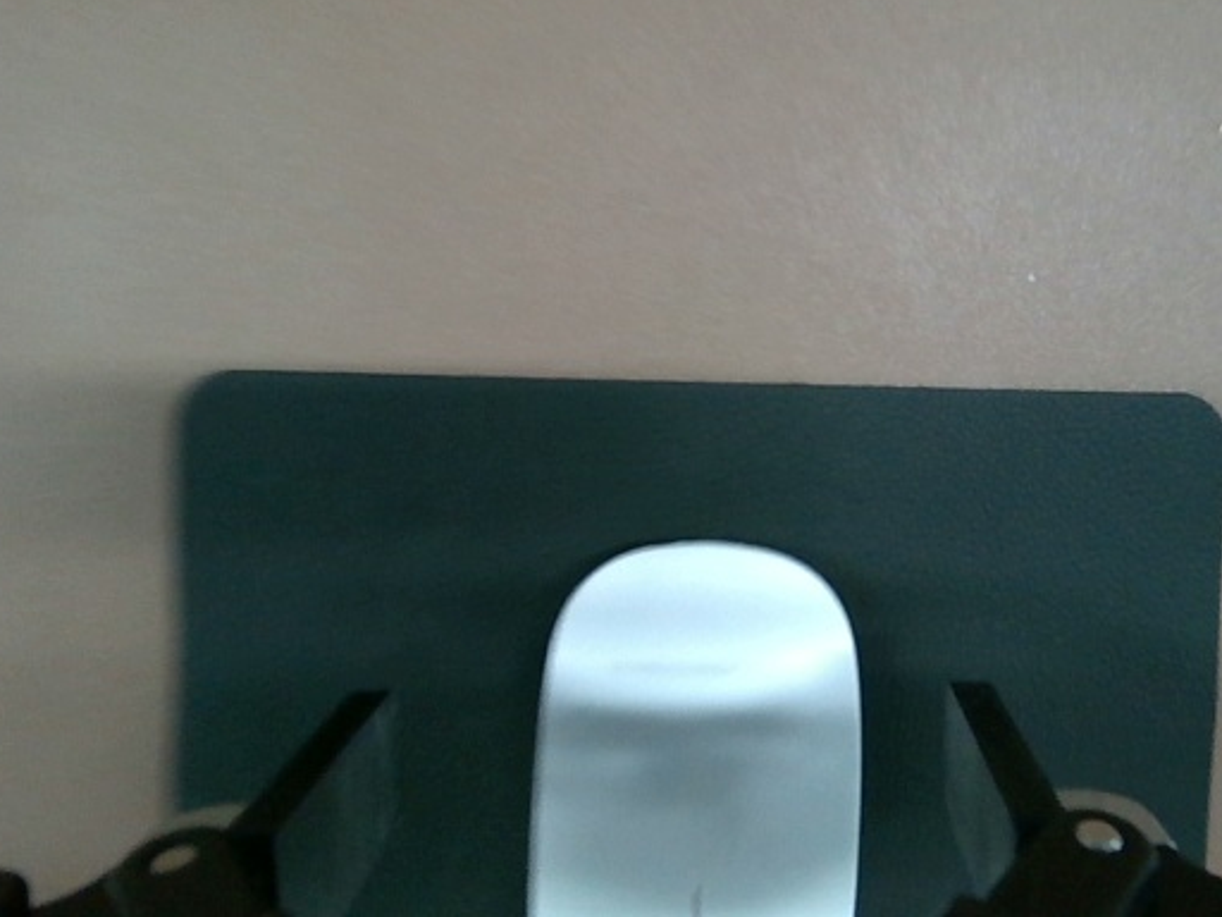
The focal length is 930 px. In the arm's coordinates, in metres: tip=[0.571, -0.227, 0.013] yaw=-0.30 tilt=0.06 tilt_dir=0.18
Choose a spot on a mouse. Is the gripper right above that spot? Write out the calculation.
Mouse: pixel (693, 727)
Where the gripper would land: (677, 692)
Error right in the image ~ 0.003 m
Error up in the image ~ -0.006 m
Image right, in the arm's axes = (cos(yaw), sin(yaw)) = (cos(-0.30), sin(-0.30)) = (0.955, -0.296)
Image up, in the arm's axes = (-sin(yaw), cos(yaw)) = (0.296, 0.955)
Move = error right * image right + error up * image up = 0.003 * (0.955, -0.296) + (-0.006) * (0.296, 0.955) = (0.001, -0.007) m
New position = tip + move = (0.571, -0.227) + (0.001, -0.007) = (0.572, -0.234) m
Length of the move = sqrt(0.001**2 + (-0.007)**2) = 0.007 m
Lined up (within 0.02 m)? 0.007 < 0.02, so yes
